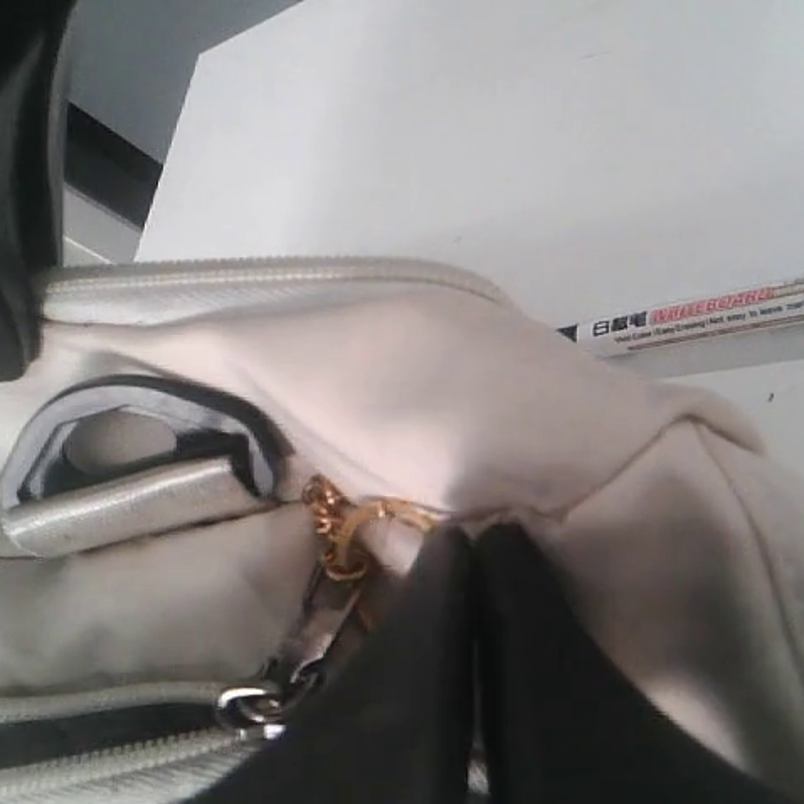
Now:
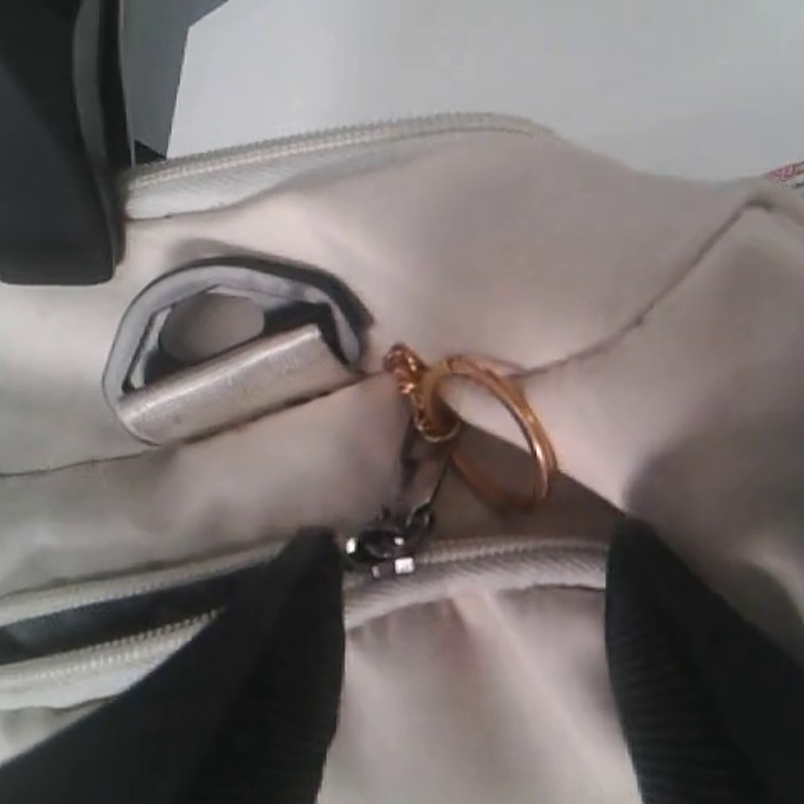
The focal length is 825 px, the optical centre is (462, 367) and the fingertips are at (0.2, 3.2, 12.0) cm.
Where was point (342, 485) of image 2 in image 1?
[236, 618]
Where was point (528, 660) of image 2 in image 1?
out of view
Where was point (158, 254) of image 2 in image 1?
[73, 360]
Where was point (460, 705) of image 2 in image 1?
out of view
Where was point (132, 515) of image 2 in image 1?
[4, 631]
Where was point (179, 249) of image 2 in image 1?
[94, 359]
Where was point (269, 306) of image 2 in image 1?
[183, 431]
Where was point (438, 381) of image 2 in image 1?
[360, 521]
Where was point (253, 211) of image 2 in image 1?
[174, 336]
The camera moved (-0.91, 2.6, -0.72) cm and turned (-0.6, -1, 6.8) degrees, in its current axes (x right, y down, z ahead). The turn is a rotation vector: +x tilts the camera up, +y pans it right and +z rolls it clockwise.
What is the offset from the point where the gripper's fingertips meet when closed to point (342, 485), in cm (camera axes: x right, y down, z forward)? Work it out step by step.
Match in image 1: (236, 618)
Lens distortion: small
With the camera's turn undone = (236, 618) rotated by (0.6, 1, -6.8) degrees = (283, 631)
Disparity in y = 631 - 485 = 146 px
Pixels from centre = 631 - 367 = 264 px
Depth = (focal length * move down - pixels from centre * move ahead) / disparity = (825 * 2.6 - 264 * (-0.72)) / 146 = (2145 - (-190.08)) / 146 = 2335.08 / 146 = 16.0 cm
Right of the camera = (x - centre x) * depth / focal length = (342 - 462) * 16.0 / 825 = -2.3 cm
Down from the camera = (y - centre y) * depth / focal length = (485 - 367) * 16.0 / 825 = 2.3 cm
Offset = (right, down, depth) - fingertips = (-2.3, 2.3, 16.0) - (0.2, 3.2, 12.0) = (-2.5, -0.9, 4.0) cm
Between the fingers? no
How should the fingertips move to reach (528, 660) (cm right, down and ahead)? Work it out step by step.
Match in image 1: out of view, so can't triangulate
Depth by eye: about 12.7 cm
Right of the camera = (x - centre x) * depth / focal length = (528 - 462) * 12.7 / 825 = 1.0 cm
Down from the camera = (y - centre y) * depth / focal length = (660 - 367) * 12.7 / 825 = 4.5 cm
Offset = (right, down, depth) - fingertips = (1.0, 4.5, 12.7) - (0.2, 3.2, 12.0) = (0.8, 1.3, 0.7) cm
Between the fingers? maybe
